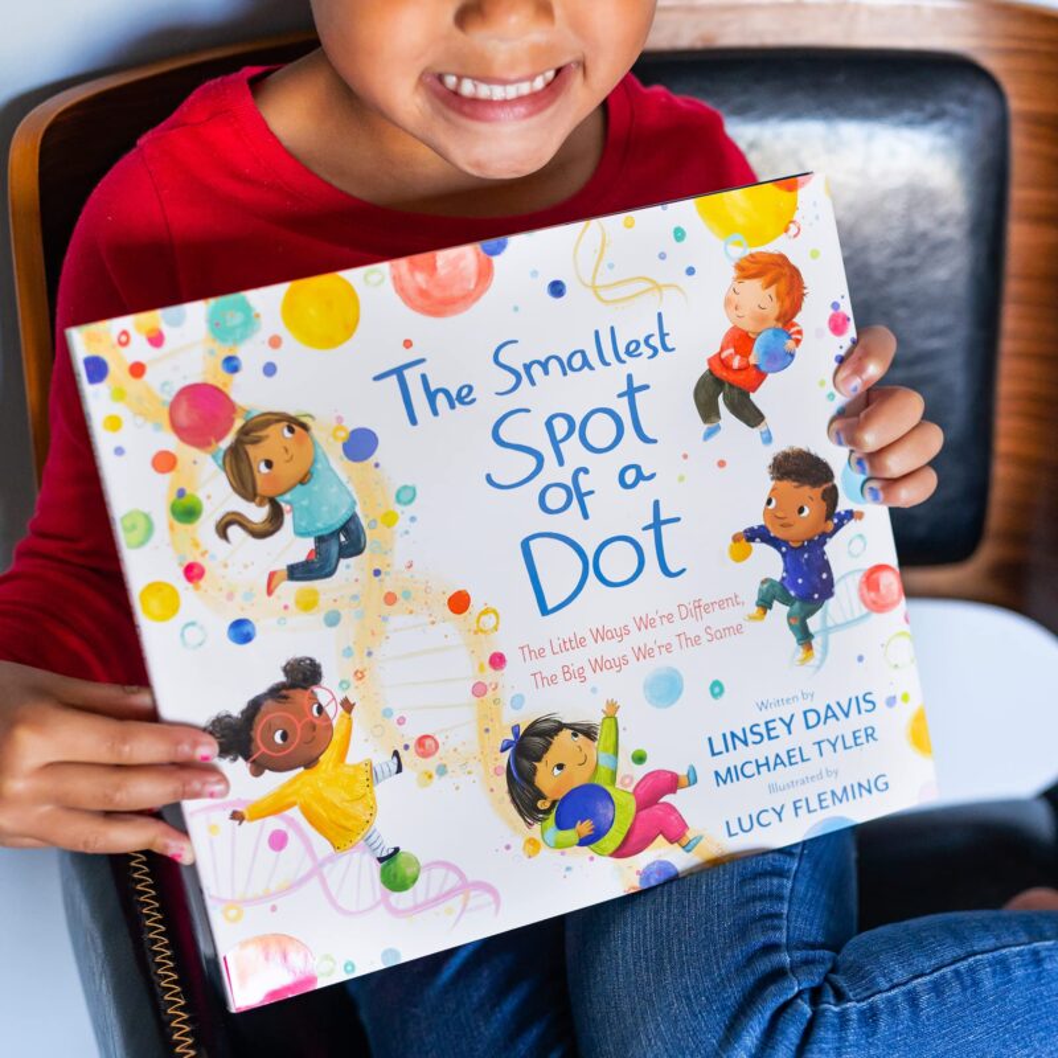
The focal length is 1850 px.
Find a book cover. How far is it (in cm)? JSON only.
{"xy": [505, 578], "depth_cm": 63.4}
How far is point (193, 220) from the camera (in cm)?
69.4
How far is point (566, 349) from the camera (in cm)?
63.4
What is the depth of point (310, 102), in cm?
71.8
